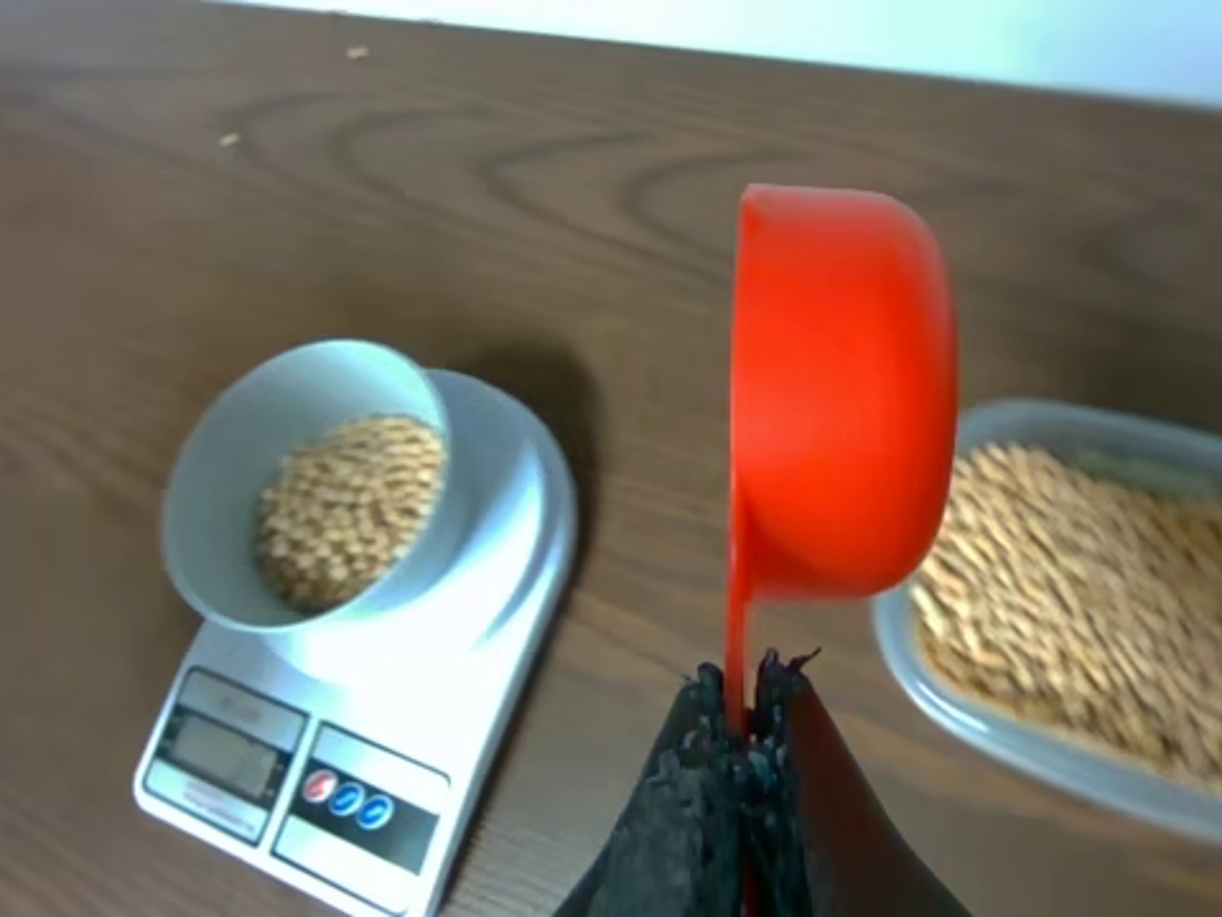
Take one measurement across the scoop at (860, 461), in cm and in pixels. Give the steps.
True span ≈ 2.6 cm
Endpoints: (732, 459), (951, 463)
Apparent span = √((951 - 732)² + (463 - 459)²) = 219 px
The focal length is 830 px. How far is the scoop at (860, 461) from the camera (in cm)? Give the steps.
Depth = focal length · true span / apparent span = 830 · 2.6 / 219 = 9.9 cm
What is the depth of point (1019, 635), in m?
0.277
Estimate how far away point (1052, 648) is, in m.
0.276
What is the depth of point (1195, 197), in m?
0.386
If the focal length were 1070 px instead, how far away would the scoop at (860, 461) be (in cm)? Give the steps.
Depth = focal length · true span / apparent span = 1070 · 2.6 / 219 = 12.7 cm
